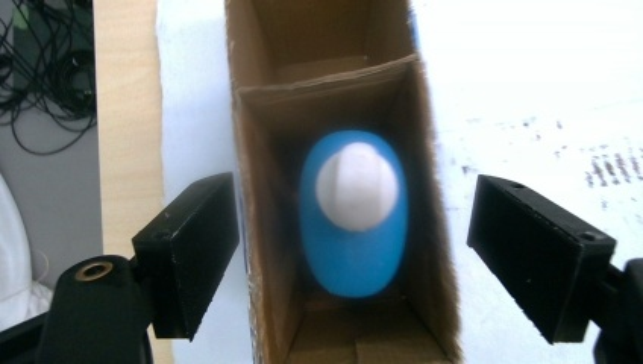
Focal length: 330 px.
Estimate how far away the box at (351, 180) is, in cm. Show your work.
Real size ≈ 9.3 cm
Edges: (243, 190), (434, 174)
Size in the image = sqrt((434 - 243)^2 + (190 - 174)^2) = 192 px
Depth = focal length * real size / size in the image = 330 * 9.3 / 192 = 16.0 cm
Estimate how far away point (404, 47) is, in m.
0.187
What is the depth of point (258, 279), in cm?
14.9
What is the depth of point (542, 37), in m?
0.331
